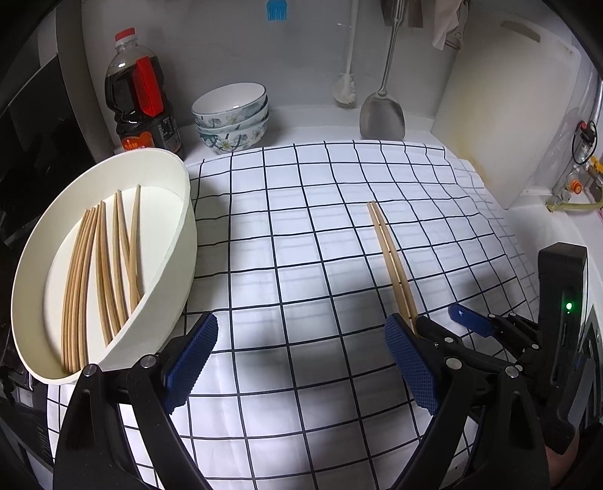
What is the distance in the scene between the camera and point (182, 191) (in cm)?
23.2

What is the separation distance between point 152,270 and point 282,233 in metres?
0.15

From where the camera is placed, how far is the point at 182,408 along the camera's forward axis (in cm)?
14.5

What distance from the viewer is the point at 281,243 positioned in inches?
9.80

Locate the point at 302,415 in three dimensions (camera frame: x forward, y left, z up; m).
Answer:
(0.153, -0.001, -0.132)

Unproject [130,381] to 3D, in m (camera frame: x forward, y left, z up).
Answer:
(0.054, 0.059, -0.045)

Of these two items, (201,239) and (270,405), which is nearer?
(270,405)

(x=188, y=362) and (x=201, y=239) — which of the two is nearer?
(x=188, y=362)

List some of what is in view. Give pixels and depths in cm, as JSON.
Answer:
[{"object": "sauce bottle", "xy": [141, 98], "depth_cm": 21.5}, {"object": "white tub", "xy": [172, 271], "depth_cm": 14.5}]

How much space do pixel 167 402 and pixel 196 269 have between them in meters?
0.18

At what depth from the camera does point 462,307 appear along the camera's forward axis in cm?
18.6

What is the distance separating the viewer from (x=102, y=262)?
0.628ft

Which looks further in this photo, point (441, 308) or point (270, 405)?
point (441, 308)

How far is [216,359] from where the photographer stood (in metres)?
0.18

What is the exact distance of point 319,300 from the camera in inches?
8.46

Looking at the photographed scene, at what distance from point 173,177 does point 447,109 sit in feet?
1.85

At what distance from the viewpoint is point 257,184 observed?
29.9cm

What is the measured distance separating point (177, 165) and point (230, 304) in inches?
6.04
